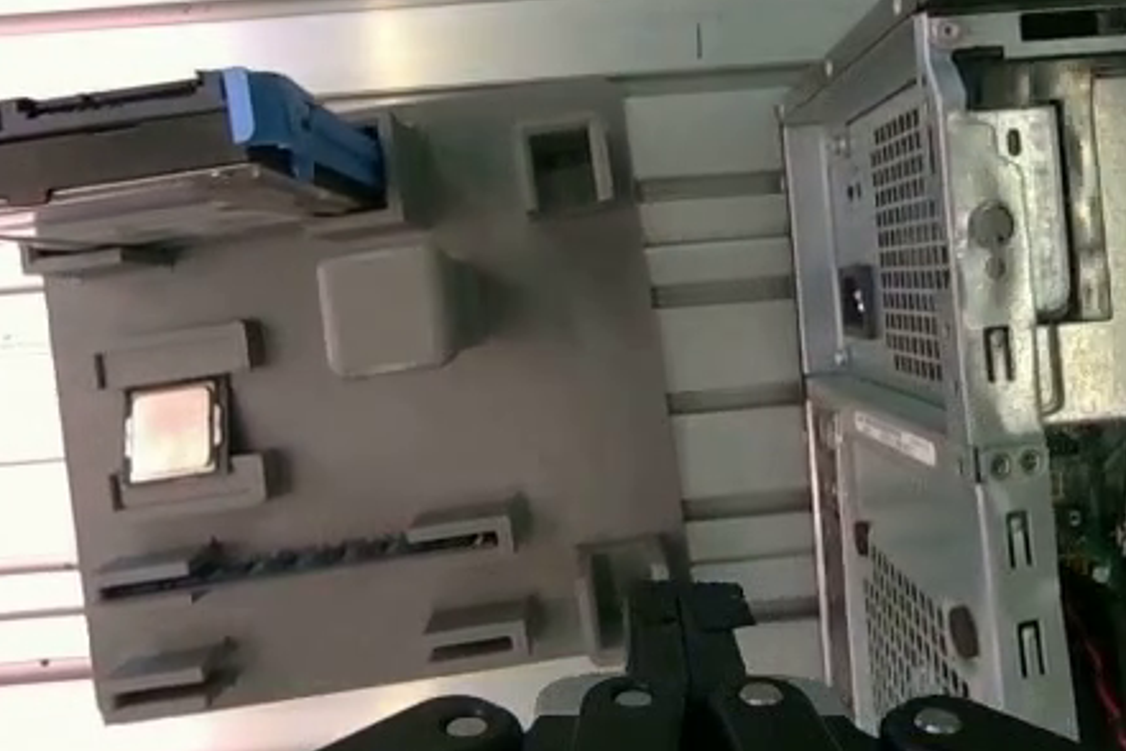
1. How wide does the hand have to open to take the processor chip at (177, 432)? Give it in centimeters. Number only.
3.7
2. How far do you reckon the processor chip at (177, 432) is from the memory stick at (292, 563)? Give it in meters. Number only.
0.061
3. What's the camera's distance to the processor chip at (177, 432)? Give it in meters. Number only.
0.355
